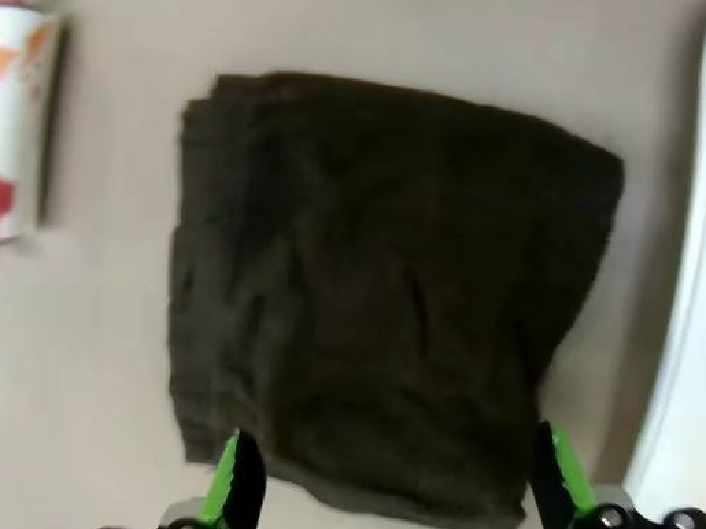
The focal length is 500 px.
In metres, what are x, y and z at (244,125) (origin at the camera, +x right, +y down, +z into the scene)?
(-0.041, -0.052, 0.179)

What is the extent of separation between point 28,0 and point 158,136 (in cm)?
13.6

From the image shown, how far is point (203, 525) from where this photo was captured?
92 millimetres

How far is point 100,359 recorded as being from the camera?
8.91 inches

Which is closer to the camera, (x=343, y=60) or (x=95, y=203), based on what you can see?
(x=343, y=60)

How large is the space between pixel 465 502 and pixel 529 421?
41 mm

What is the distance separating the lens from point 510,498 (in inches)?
6.72

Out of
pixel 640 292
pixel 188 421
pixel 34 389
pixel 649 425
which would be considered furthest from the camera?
pixel 34 389

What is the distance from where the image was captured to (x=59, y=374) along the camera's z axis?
0.235 meters

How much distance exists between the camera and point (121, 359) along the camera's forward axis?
0.732ft

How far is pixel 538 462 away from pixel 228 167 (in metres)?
0.145

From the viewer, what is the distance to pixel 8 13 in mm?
161

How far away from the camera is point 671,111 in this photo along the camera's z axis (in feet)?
0.510

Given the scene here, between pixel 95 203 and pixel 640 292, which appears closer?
pixel 640 292

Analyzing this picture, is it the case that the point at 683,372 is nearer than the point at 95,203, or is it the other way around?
the point at 683,372

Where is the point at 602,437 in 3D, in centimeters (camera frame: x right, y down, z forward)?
(10.2, 7.0, 17.8)

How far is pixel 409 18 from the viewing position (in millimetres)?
173

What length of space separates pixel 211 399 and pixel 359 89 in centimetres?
13.6

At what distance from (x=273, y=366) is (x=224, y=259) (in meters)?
0.045

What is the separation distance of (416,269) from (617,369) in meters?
0.090

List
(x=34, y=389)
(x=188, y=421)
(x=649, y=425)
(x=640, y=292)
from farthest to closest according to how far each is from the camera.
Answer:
(x=34, y=389)
(x=188, y=421)
(x=640, y=292)
(x=649, y=425)

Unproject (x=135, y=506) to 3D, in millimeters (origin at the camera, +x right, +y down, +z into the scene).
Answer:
(-124, 133, 239)

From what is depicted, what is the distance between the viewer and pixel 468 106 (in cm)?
16.5
